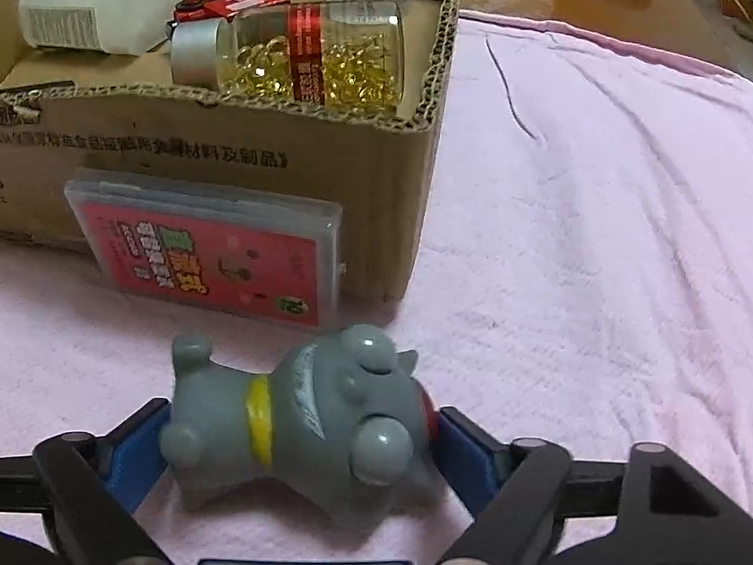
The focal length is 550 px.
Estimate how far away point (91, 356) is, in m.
0.181
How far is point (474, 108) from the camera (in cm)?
25.7
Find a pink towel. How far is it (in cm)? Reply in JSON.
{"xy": [637, 260], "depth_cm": 19.5}
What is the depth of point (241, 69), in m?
0.202
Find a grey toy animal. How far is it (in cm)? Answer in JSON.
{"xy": [342, 423], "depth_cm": 11.4}
